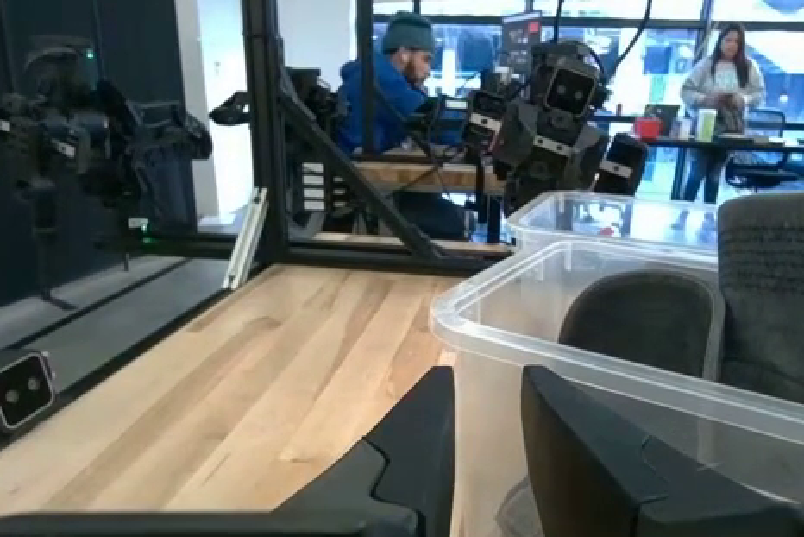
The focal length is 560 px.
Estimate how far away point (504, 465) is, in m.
0.258
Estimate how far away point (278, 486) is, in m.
0.360
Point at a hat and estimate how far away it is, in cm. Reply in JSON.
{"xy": [404, 33], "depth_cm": 219.7}
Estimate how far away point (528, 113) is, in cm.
54.1
